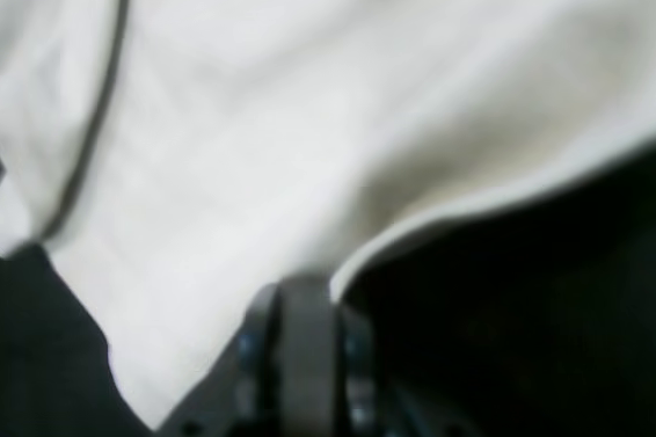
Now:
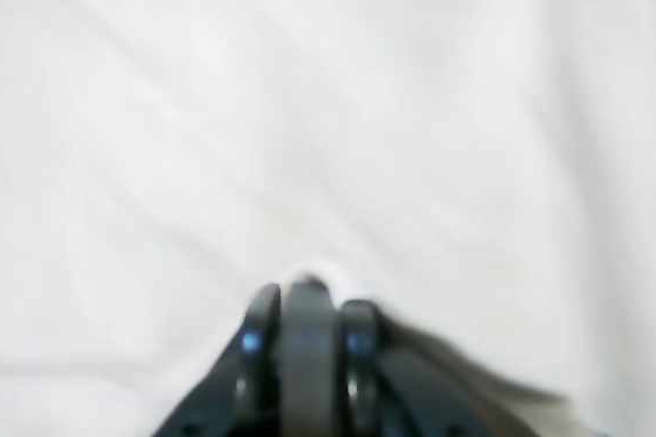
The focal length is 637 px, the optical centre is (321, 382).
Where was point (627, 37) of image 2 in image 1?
out of view
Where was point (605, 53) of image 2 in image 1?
out of view
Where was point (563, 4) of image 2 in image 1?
out of view
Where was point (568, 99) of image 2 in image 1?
out of view
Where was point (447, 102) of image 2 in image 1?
out of view
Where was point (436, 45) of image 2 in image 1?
out of view
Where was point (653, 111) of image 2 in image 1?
out of view
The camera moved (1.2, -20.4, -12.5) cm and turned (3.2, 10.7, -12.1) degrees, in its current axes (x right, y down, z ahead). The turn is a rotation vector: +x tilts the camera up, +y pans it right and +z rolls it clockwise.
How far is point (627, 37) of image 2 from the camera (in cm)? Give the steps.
In image 1: out of view, so can't triangulate
Estimated depth ≈ 17.6 cm
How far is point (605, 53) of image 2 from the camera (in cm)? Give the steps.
In image 1: out of view, so can't triangulate
Estimated depth ≈ 17.9 cm
